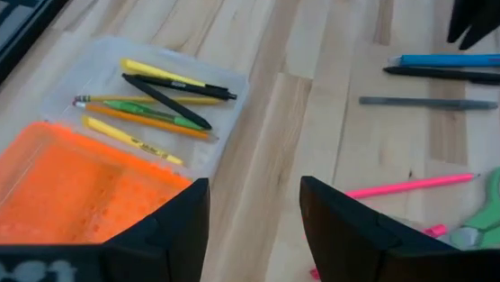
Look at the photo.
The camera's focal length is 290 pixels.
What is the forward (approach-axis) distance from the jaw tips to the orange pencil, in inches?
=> 9 inches.
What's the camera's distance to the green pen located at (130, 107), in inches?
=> 14 inches.
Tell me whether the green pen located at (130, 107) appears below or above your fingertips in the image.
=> The green pen located at (130, 107) appears above the fingertips in the image.
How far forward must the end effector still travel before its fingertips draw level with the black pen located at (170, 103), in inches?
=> 10 inches.
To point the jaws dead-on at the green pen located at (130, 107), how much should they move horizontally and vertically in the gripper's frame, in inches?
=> Left by 5 inches / down by 1 inch.
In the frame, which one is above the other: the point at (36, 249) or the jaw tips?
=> In the frame, the jaw tips are above the point at (36, 249).
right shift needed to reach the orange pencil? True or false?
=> False.
